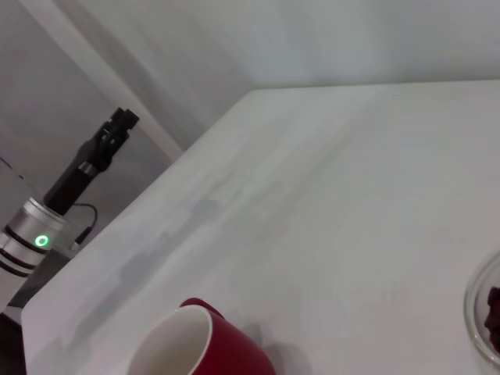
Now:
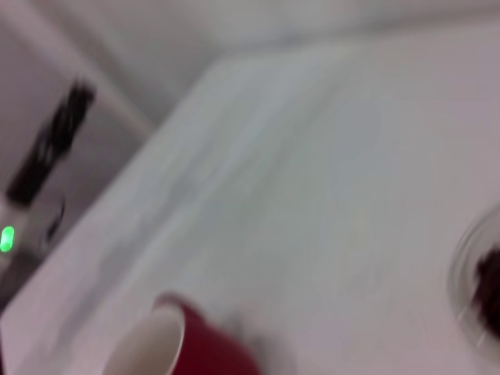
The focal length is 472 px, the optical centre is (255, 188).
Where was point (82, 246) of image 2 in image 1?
[109, 250]
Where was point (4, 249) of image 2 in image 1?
[40, 243]
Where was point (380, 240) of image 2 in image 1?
[400, 268]
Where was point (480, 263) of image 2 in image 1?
[493, 295]
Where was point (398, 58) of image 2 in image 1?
[430, 99]
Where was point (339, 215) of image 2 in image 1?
[362, 241]
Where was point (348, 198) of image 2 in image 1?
[372, 226]
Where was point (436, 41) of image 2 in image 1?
[467, 86]
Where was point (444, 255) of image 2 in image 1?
[460, 288]
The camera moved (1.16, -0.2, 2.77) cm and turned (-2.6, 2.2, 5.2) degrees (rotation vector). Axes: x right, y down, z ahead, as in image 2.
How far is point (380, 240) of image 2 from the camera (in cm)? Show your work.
Match in image 1: (400, 268)
Lens distortion: small
Corrected for the turn = (400, 268) rotated by (2.6, -2.2, -5.2) degrees = (385, 233)
Shift in y = 233 − 240 = -7 px, too small to triangulate
Depth ≈ 34.4 cm
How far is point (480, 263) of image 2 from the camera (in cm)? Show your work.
Match in image 1: (493, 295)
Lens distortion: small
Corrected for the turn = (493, 295) rotated by (2.6, -2.2, -5.2) degrees = (476, 250)
Shift in y = 250 − 263 = -13 px
Pixels from centre = 250 − 188 = 62 px
Depth = (focal length × move down − pixels from centre × move ahead) ÷ shift = (472 × (-0.2) − 62 × 2.77) ÷ (-13) = (-94.4 − 171.74) ÷ (-13) = -266.14 ÷ (-13) = 20.5 cm
